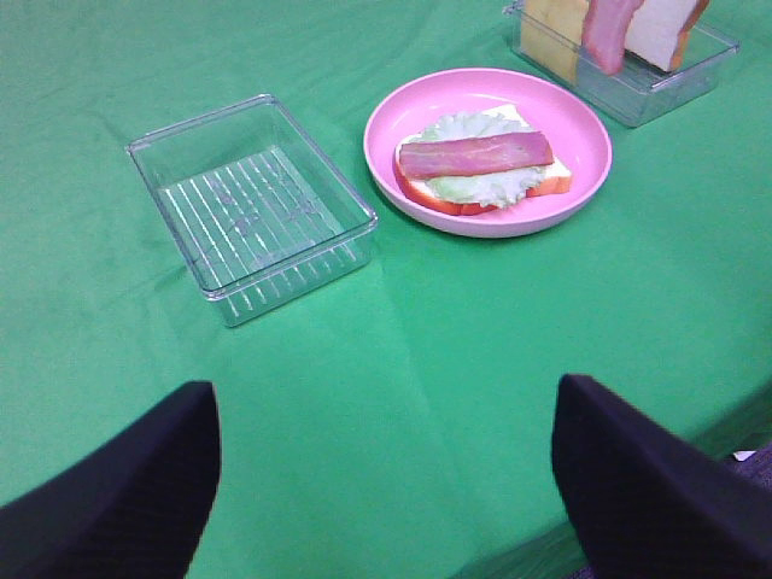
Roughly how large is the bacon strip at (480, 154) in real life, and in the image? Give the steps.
Actual size ≈ 12.9 cm
Edges: (399, 163), (551, 148)
Size in pixels = √((551 − 399)² + (163 − 148)²) = 153 px
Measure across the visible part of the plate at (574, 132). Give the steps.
Actual size ≈ 20.9 cm
Edges: (364, 152), (610, 152)
Size in pixels = 610 − 364 = 246 px
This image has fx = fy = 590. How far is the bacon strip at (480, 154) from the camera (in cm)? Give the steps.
Depth = focal length × actual size ÷ size in pixels = 590 × 12.9 ÷ 153 = 49.7 cm
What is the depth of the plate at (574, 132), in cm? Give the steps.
Depth = focal length × actual size ÷ size in pixels = 590 × 20.9 ÷ 246 = 50.1 cm
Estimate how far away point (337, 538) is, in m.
0.338
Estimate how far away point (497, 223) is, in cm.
45.6
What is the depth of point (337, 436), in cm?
37.7
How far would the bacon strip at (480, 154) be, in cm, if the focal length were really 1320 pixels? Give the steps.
Depth = focal length × actual size ÷ size in pixels = 1320 × 12.9 ÷ 153 = 111.3 cm
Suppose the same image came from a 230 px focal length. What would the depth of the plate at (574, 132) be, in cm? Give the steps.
Depth = focal length × actual size ÷ size in pixels = 230 × 20.9 ÷ 246 = 19.5 cm
